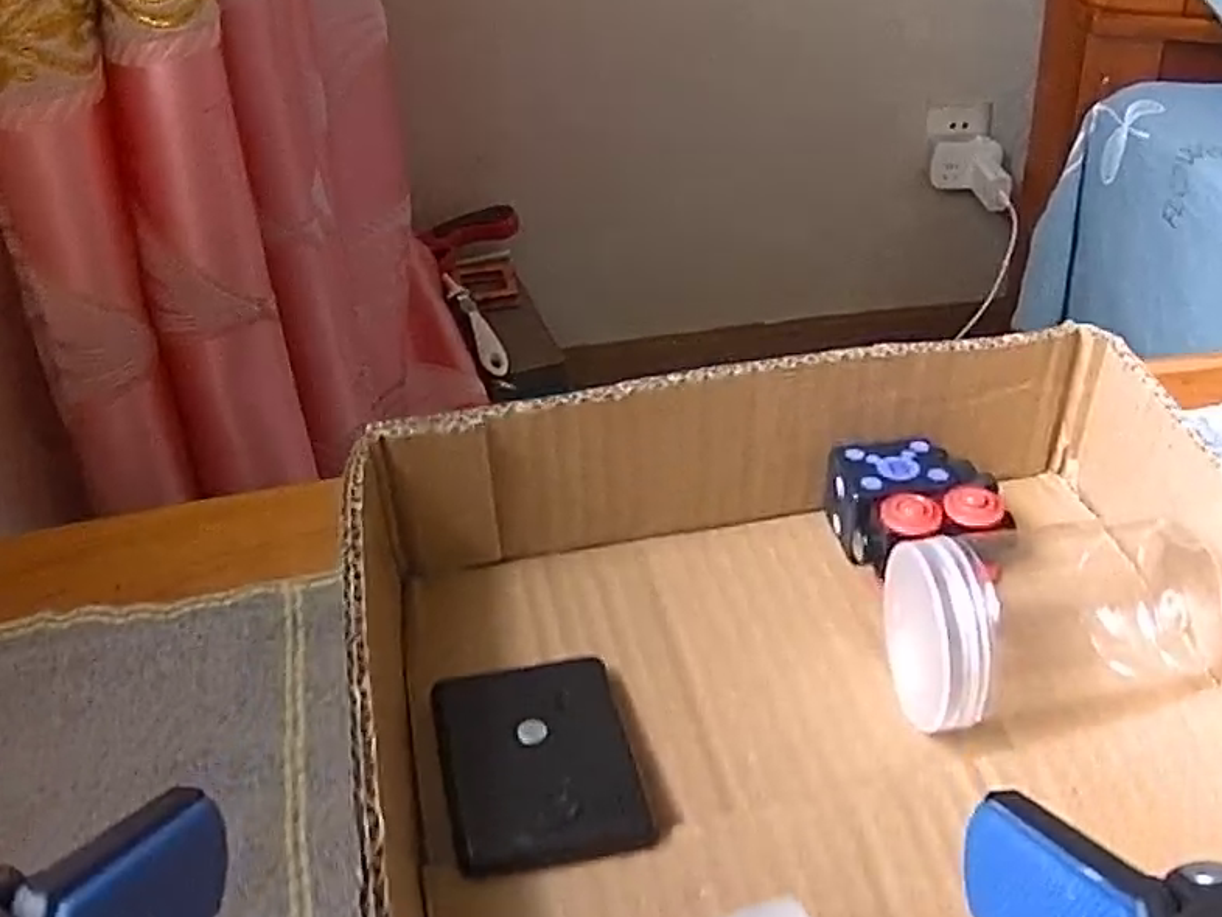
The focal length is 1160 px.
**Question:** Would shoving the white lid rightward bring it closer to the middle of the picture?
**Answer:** no

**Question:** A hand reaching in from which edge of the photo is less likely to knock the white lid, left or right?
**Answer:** left

